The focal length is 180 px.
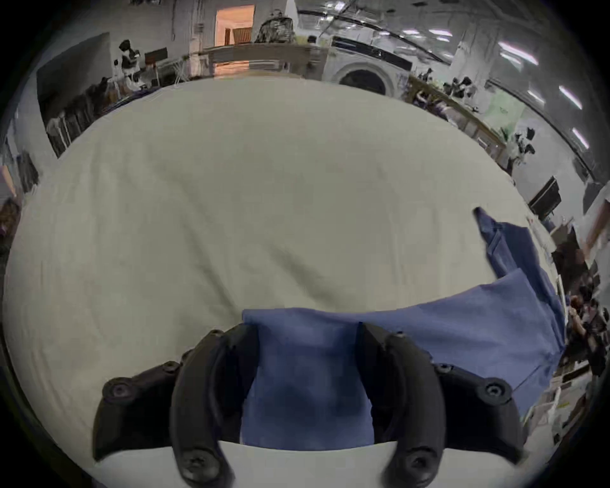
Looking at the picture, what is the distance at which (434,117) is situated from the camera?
59.3 cm
